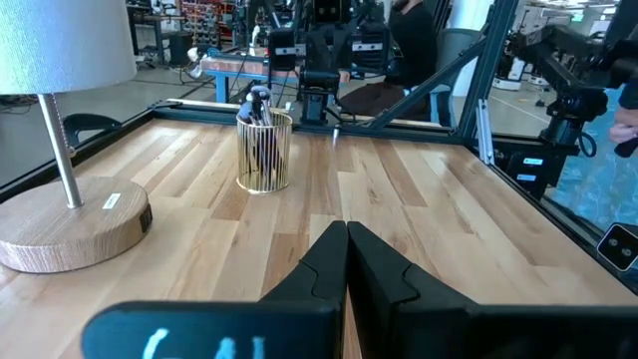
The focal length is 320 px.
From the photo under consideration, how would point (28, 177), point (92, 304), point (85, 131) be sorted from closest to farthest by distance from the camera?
point (92, 304) < point (28, 177) < point (85, 131)

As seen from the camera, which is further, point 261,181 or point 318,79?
point 318,79

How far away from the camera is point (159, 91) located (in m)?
3.872

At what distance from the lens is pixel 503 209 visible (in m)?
0.497

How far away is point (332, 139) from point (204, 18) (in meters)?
4.808

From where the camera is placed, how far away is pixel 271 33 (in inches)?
19.91

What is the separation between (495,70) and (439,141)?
190mm

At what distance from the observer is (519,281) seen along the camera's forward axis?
13.88 inches

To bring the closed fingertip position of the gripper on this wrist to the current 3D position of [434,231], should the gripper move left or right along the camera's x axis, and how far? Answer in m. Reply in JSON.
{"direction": "right", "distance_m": 0.139}

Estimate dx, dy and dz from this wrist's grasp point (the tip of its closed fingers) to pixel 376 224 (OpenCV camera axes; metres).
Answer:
(0.063, 0.037, 0.319)

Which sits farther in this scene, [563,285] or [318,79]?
[318,79]

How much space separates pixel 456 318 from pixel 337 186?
47.5cm

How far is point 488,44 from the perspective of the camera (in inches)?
26.53

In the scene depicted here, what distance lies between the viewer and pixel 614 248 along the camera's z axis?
0.379m

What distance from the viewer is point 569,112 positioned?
75.8 centimetres

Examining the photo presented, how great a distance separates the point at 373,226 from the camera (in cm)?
42.3

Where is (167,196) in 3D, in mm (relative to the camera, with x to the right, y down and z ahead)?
(-210, 20, 440)

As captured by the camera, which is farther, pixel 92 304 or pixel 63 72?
pixel 92 304

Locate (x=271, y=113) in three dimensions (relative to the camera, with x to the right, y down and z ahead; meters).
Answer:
(-0.071, -0.099, 0.459)

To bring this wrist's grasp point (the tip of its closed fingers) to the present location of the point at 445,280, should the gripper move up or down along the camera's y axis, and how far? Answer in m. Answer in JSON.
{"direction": "down", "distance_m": 0.086}

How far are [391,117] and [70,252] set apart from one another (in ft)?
2.101

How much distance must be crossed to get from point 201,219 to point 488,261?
0.351 metres

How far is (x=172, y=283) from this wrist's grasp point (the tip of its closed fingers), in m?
0.261

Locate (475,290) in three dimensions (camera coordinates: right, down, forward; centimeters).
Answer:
(16.1, 11.3, 33.5)

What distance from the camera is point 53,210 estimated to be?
1.085ft

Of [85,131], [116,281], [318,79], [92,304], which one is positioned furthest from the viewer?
[318,79]

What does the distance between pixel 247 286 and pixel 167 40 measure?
211.12 inches
